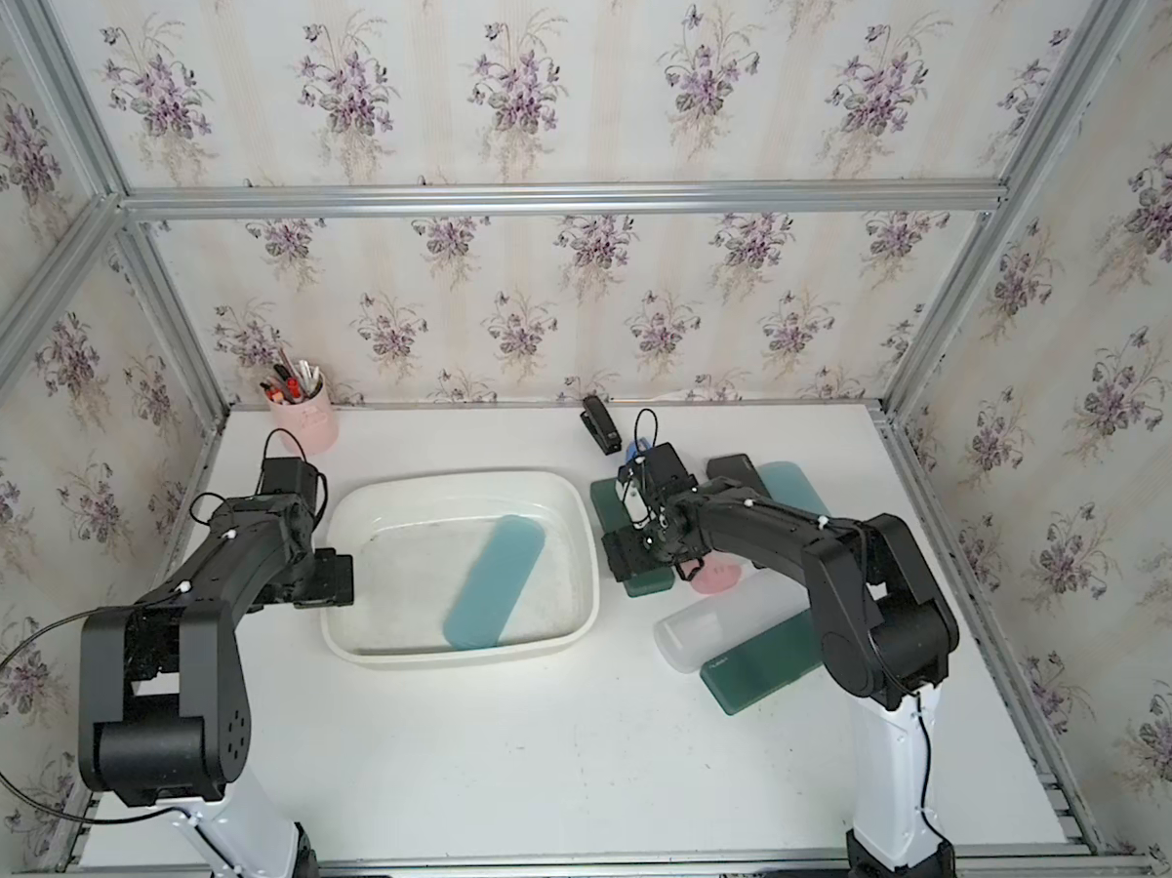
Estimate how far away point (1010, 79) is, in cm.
88.1
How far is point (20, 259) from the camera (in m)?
0.81
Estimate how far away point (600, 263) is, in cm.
107.7
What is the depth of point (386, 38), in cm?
84.0
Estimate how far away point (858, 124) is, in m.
0.93
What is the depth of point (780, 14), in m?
0.83
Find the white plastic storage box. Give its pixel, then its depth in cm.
(417, 536), 106.0 cm
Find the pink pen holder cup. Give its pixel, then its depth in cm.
(314, 419), 109.9 cm
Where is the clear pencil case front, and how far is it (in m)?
(689, 637), 0.943 m
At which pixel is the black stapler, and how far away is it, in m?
(599, 423), 1.163 m
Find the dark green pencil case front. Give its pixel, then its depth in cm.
(741, 677), 90.9 cm
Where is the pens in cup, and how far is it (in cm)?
(284, 389), 107.3 cm
